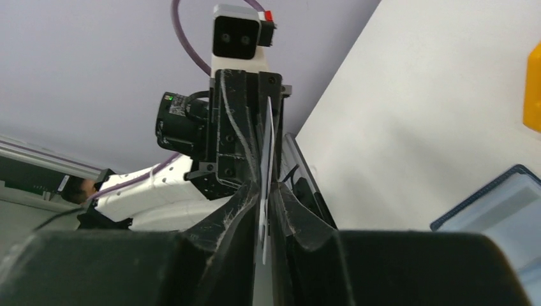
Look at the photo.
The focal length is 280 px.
Q1. How far off is the spot at pixel (168, 208) from whoever took this picture, in centimeters? Answer in JSON.
A1. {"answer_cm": 43.8}

Q2. Can you tell me which is farther away, the spot at pixel (258, 18) or the spot at pixel (407, 103)? Answer in JSON.
A2. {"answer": "spot at pixel (407, 103)"}

Q3. Please report the distance between the lens and the spot at pixel (186, 65). In centimeters, please. Answer in JSON.
A3. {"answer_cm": 62.1}

Q4. Is the spot at pixel (170, 205) further away from the camera than the spot at pixel (122, 74)? Answer in JSON.
A4. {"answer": false}

Q5. Can you tell how far the spot at pixel (352, 55) is from the camera, in centimeters? Answer in JSON.
A5. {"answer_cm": 58.7}

Q6. How far is the spot at pixel (258, 18) to the spot at pixel (168, 208), in centimeters? Answer in JSON.
A6. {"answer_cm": 32.1}

